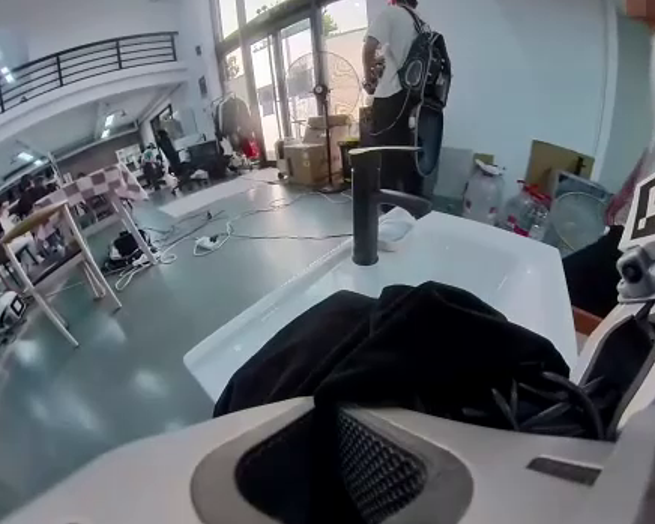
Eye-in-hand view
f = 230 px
depth from camera for the point at (256, 146)
Report lengths in centimeters. A rough figure will do. Tell me briefly. Estimated at 403 cm.
Determine whether the point at (454, 280) is located at a distance greater than 20 cm from the camera. Return a boolean. True
Which is at less depth: the point at (415, 274) or the point at (218, 204)? Tell me briefly. Going with the point at (415, 274).
Where along the depth axis is the point at (217, 177), counting from the camera in centimeters? A rough figure will do. Tell me briefly. About 424 cm from the camera.
Work out how much farther the point at (329, 240) lies from the camera than the point at (401, 277) does. Report lengths in centimeters. A rough figure will do. Answer in a sentence. My estimate is 124 cm.
How far is the point at (218, 204) located from the point at (401, 277) in centimeters? A rough figure will do. Tell me briefly. About 271 cm.
